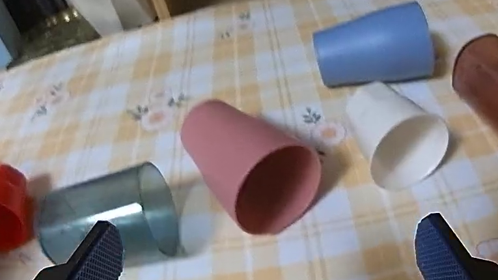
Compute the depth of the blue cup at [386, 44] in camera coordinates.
About 0.340 meters.
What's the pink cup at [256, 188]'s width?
About 0.063 meters.
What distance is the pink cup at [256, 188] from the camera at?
About 0.306 meters.
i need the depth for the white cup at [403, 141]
About 0.291 meters.
